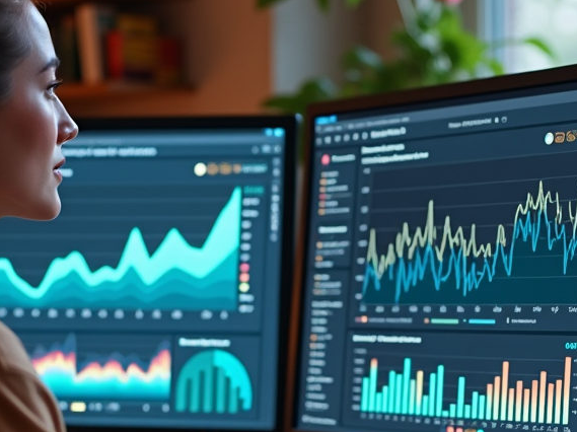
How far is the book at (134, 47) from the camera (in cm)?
282.2
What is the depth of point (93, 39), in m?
2.85
